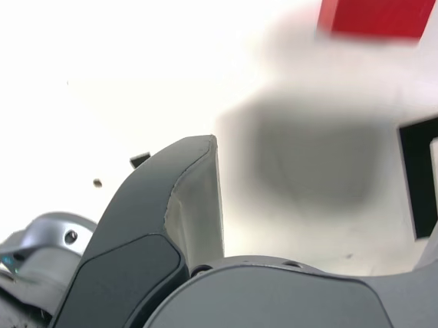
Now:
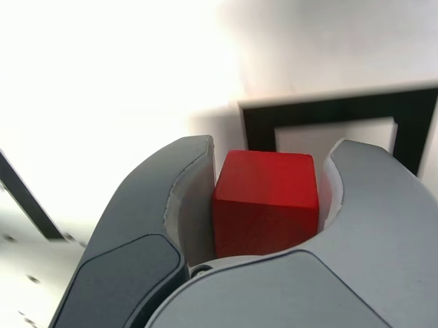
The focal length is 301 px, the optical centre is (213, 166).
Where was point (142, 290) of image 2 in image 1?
on the gripper
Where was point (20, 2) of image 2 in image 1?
[219, 84]
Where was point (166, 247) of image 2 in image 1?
on the gripper
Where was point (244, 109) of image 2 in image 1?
[400, 128]
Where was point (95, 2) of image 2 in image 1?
[279, 72]
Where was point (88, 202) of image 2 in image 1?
[251, 236]
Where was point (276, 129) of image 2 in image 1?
[431, 140]
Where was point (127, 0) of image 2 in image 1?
[305, 65]
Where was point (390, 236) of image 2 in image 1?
out of view
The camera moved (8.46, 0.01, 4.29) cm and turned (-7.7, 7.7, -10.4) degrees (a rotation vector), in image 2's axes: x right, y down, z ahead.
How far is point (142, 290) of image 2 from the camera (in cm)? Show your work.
Same point in image 1: it moves with the camera, so can't triangulate
Depth ≈ 6.4 cm
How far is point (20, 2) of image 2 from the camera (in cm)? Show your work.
Same point in image 1: (219, 84)
Lens distortion: small
Corrected for the turn = (219, 84) rotated by (7.7, -7.7, 10.4) degrees = (197, 37)
Disparity in x = 197 − 20 = 177 px
Pixels from centre = 197 − 213 = -16 px
Depth = (focal length × move right − pixels from centre × move ahead) ÷ disparity = (301 × 8.46 − (-16) × 4.29) ÷ 177 = (2546.46 − (-68.64)) ÷ 177 = 2615.1 ÷ 177 = 14.8 cm
